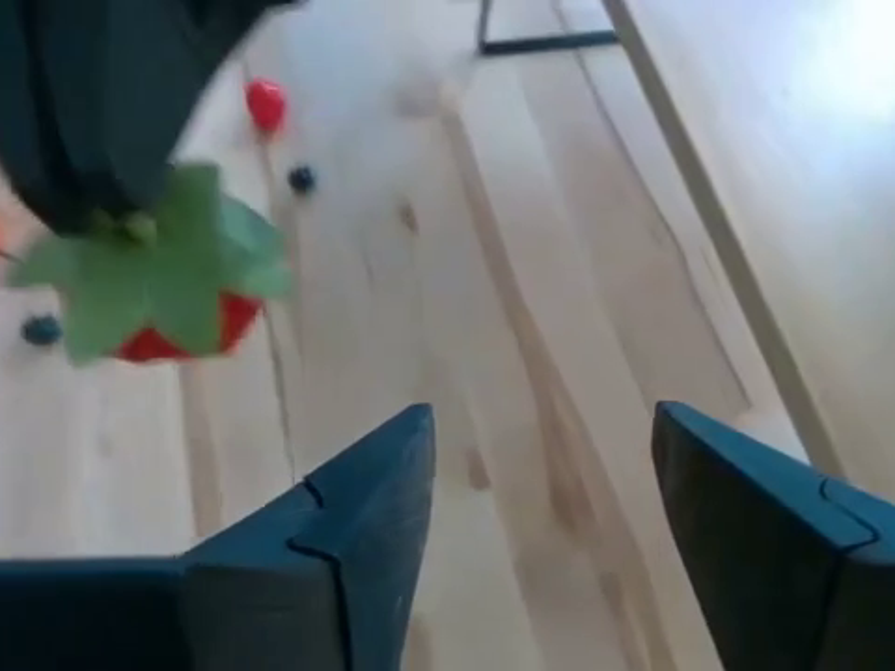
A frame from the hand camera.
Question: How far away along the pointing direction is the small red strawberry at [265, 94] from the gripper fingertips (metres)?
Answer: ~0.270 m

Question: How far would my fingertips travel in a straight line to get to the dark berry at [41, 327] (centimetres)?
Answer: ~28.2 cm

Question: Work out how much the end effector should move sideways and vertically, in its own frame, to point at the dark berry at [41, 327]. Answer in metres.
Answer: left: 0.223 m, down: 0.040 m

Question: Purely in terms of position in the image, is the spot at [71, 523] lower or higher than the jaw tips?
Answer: lower

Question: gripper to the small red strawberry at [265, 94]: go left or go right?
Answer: left

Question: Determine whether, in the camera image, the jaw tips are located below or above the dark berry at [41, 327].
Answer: below

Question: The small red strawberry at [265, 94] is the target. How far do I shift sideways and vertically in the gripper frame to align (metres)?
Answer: left: 0.141 m, up: 0.063 m

